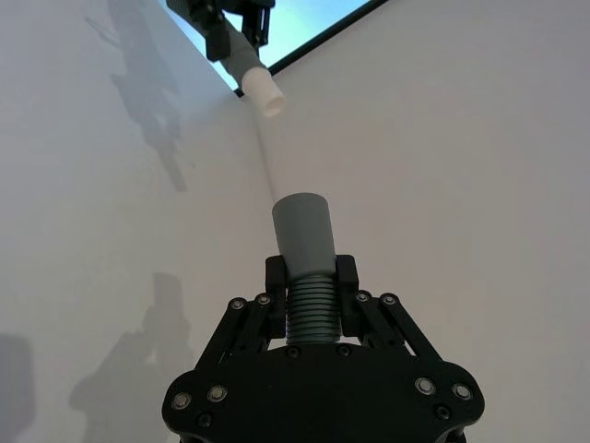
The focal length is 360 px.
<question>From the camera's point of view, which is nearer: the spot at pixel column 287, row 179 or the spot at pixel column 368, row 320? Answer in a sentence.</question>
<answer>Pretty sure it's the spot at pixel column 368, row 320.</answer>
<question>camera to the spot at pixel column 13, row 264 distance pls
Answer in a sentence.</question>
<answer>The depth is 7.8in.</answer>
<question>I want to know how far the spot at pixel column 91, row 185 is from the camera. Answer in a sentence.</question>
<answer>It's roughly 10.8in from the lens.</answer>
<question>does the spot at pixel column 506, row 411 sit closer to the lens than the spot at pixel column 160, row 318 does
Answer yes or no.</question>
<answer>no</answer>
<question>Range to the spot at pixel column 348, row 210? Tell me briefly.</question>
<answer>21.7in, roughly.</answer>
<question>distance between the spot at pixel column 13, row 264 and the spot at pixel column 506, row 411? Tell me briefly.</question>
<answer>About 16.3in.</answer>
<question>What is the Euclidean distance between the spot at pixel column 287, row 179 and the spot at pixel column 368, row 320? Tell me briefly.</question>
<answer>Looks like 20.4in.</answer>
